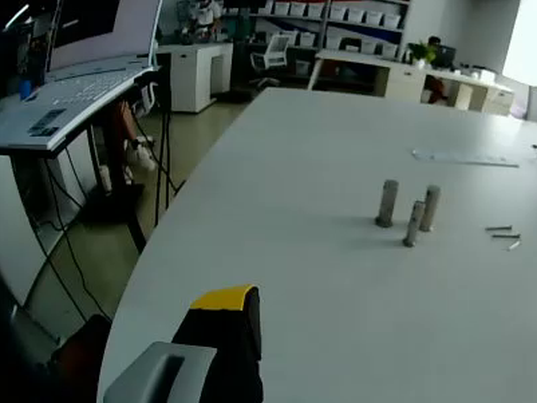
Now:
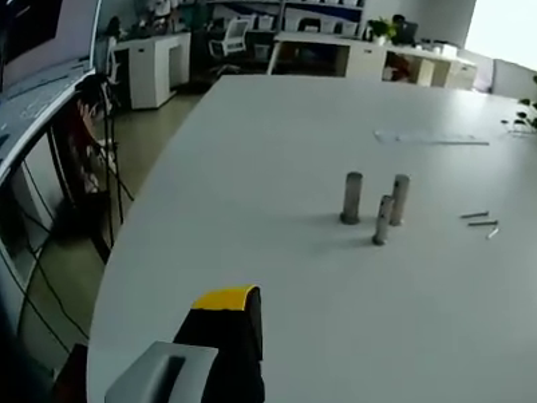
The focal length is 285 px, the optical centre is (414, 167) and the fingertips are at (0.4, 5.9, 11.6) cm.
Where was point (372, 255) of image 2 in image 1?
[401, 256]
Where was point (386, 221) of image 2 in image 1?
[416, 225]
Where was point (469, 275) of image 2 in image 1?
[488, 280]
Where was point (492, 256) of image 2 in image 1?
[512, 267]
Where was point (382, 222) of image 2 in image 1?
[413, 226]
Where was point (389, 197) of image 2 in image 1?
[421, 202]
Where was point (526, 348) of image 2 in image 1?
[534, 350]
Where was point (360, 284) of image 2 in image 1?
[387, 278]
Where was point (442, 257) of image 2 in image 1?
[465, 263]
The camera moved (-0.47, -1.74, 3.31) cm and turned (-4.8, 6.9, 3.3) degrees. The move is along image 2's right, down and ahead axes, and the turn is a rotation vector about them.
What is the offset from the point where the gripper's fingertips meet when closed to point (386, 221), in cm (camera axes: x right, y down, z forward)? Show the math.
Match in image 1: (416, 225)
Lens distortion: small
Corrected for the turn = (416, 225) rotated by (4.8, -6.9, -3.3) degrees = (384, 202)
Disparity in y = 202 - 221 = -19 px
Pixels from centre = 202 - 167 = 35 px
Depth = (focal length × move down - pixels from centre × move ahead) / disparity = (285 × (-1.74) - 35 × 3.31) / (-19) = (-495.9 - 115.85) / (-19) = -611.75 / (-19) = 32.2 cm
Right of the camera = (x - centre x) × depth / focal length = (386 - 414) × 32.2 / 285 = -3.2 cm
Down from the camera = (y - centre y) × depth / focal length = (221 - 167) × 32.2 / 285 = 6.1 cm
From the fingertips = (right, down, depth) - fingertips = (-3.2, 6.1, 32.2) - (0.4, 5.9, 11.6) = (-3.6, 0.2, 20.6) cm
Between the fingers? no
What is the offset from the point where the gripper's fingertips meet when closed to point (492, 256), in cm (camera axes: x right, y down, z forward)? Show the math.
Match in image 1: (512, 267)
Lens distortion: too large to triangulate
Depth ≈ 34.2 cm
Right of the camera ≈ 10.0 cm
Down from the camera ≈ 11.4 cm
From the fingertips = (right, down, depth) - fingertips = (10.0, 11.4, 34.2) - (0.4, 5.9, 11.6) = (9.6, 5.5, 22.6) cm
Between the fingers? no
